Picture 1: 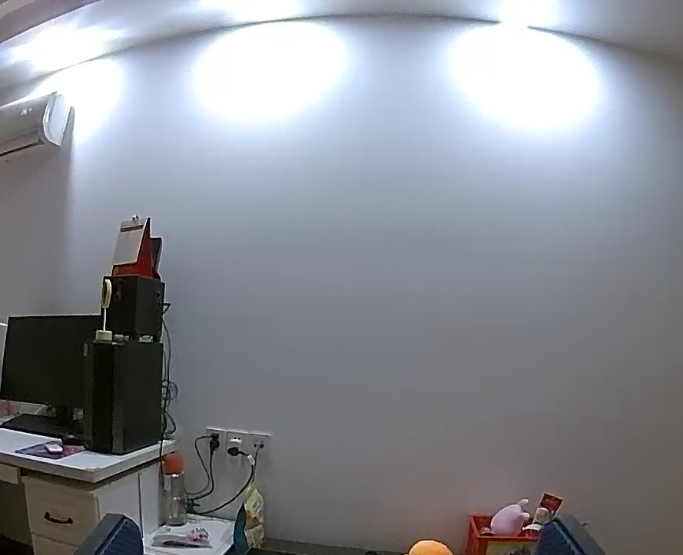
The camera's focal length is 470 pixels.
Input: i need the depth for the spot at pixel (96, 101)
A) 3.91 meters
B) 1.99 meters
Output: B) 1.99 meters
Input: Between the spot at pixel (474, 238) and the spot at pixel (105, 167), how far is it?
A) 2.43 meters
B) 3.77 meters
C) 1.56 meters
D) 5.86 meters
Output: C) 1.56 meters
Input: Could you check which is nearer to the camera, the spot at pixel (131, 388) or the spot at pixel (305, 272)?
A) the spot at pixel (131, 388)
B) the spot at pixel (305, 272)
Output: A) the spot at pixel (131, 388)
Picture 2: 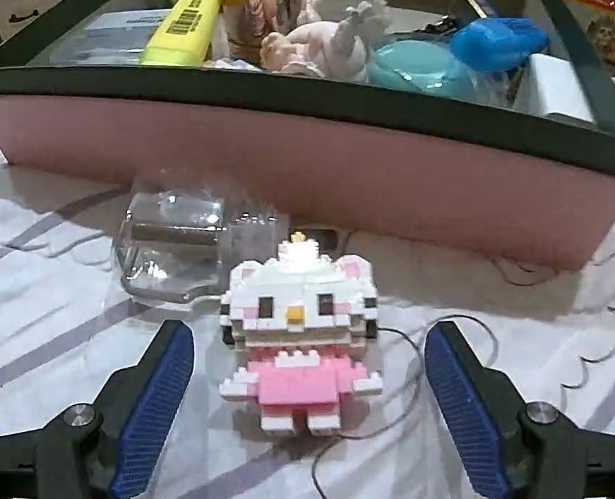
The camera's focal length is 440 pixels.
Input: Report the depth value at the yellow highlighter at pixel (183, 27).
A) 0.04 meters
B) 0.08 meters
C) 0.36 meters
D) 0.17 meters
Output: D) 0.17 meters
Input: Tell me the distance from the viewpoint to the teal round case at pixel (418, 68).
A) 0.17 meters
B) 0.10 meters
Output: A) 0.17 meters
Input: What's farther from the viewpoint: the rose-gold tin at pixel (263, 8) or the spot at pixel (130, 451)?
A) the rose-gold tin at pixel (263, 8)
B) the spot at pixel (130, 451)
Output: A) the rose-gold tin at pixel (263, 8)
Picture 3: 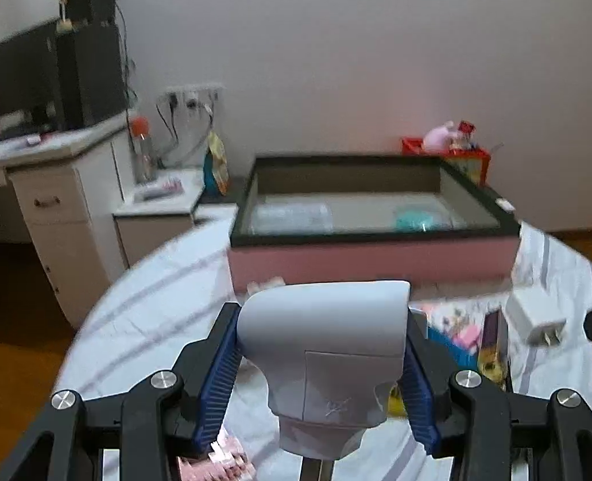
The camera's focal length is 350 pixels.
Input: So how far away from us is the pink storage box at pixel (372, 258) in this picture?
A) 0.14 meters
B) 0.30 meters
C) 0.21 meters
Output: B) 0.30 meters
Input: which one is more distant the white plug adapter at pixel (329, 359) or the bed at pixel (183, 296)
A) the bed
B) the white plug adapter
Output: A) the bed
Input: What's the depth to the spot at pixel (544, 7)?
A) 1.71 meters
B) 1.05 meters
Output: B) 1.05 meters
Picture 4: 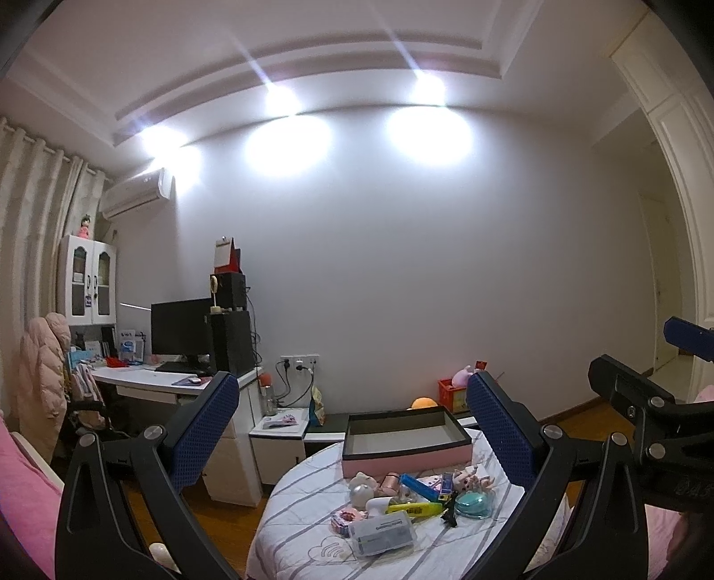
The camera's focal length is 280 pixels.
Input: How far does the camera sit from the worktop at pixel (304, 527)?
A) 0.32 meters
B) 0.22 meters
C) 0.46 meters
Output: A) 0.32 meters
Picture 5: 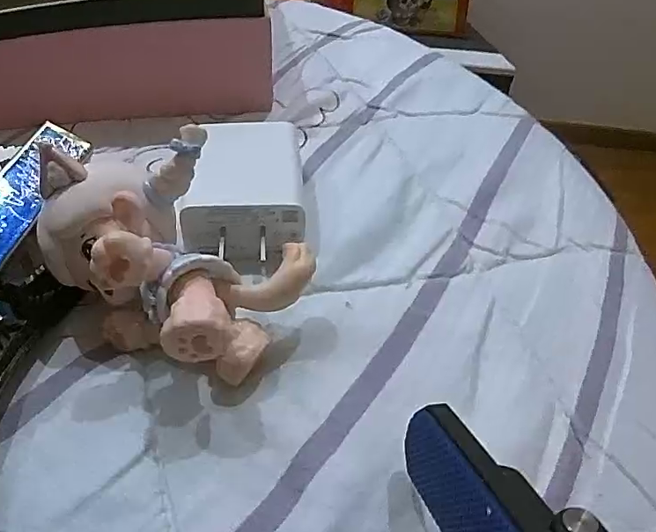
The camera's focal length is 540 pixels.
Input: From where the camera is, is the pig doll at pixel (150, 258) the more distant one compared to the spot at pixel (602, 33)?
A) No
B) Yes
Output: A) No
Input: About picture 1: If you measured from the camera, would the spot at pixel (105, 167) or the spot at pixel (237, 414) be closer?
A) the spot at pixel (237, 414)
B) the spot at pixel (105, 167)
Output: A) the spot at pixel (237, 414)
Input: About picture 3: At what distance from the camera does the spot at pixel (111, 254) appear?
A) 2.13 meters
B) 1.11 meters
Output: B) 1.11 meters
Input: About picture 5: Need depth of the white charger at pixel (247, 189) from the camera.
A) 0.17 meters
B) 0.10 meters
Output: A) 0.17 meters
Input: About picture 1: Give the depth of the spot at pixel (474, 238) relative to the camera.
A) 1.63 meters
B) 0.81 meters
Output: A) 1.63 meters
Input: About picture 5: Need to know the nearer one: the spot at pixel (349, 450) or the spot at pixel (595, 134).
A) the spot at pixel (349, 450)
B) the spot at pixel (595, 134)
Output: A) the spot at pixel (349, 450)
